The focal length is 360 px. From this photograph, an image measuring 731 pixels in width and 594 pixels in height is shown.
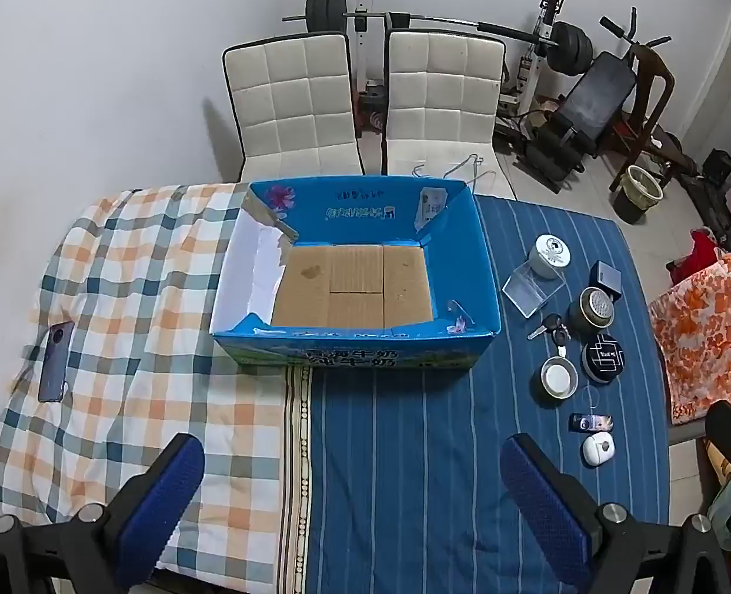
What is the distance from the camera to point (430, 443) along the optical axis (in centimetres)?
42.1

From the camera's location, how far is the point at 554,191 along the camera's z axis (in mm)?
1637

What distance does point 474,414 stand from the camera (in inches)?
17.25

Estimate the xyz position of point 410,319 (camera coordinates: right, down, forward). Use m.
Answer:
(0.063, 0.031, 0.501)

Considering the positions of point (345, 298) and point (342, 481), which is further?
point (345, 298)

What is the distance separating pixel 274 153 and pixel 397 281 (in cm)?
85.5

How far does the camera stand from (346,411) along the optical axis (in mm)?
442

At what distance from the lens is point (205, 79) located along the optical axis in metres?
1.01

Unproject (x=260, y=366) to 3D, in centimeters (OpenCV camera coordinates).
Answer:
(-14.3, 9.3, 46.9)

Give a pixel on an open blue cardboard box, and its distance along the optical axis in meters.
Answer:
(466, 260), 0.463 meters

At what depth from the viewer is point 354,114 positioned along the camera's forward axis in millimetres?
1073

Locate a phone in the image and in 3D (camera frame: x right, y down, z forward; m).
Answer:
(56, 361), at (-0.547, 0.101, 0.455)

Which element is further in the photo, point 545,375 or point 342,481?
point 545,375

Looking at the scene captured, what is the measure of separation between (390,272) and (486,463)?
0.999 feet

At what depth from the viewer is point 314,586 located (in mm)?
328

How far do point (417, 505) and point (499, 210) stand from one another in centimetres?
50.2

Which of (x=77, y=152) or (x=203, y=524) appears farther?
(x=77, y=152)

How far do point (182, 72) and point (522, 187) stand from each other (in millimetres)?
1561

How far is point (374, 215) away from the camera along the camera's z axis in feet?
1.76
